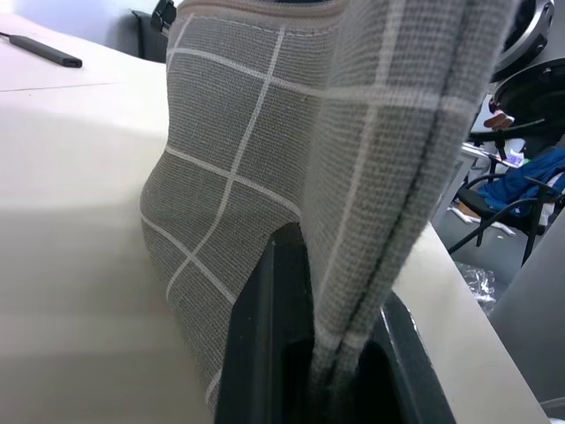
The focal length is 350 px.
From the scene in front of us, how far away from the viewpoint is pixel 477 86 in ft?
0.180

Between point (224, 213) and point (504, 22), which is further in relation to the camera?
point (224, 213)

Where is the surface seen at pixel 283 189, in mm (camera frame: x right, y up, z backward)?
(1, 7, -105)

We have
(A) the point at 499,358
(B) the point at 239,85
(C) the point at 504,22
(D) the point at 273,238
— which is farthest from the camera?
(A) the point at 499,358

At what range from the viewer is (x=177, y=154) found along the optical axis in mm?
131

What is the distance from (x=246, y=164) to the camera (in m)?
0.113

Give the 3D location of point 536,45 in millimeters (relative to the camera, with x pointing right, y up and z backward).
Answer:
(181, 119, -243)

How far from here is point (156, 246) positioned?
0.140 metres

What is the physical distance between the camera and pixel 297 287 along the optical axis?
2.53 inches

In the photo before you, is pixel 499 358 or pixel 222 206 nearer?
pixel 222 206

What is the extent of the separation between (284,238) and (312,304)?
1.8cm

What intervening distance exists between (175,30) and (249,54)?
0.141 ft

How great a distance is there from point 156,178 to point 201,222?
35 mm

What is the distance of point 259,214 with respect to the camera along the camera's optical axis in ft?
0.359

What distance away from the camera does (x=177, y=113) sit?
0.130 m

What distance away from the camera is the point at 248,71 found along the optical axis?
0.370ft

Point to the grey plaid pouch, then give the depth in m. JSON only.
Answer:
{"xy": [266, 177], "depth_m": 0.109}
